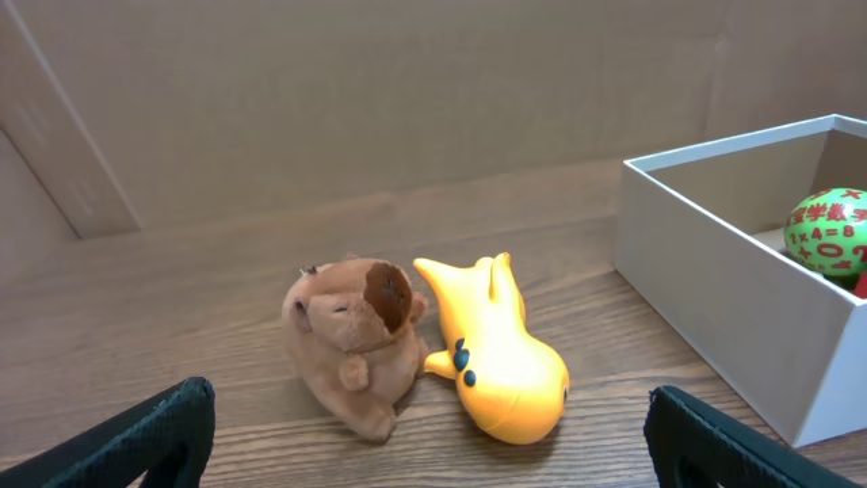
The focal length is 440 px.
Q1. If the left side of the image is trimmed away right up to the gripper, is the green numbered ball removed?
A1. no

Q2. In a mirror-image copy of this picture, where would the green numbered ball be relative to the brown plush animal: right or left?
A2. left

Q3. When packing items in order from the camera's right side to its left side, would the gripper be packed after the brown plush animal?
A3. no

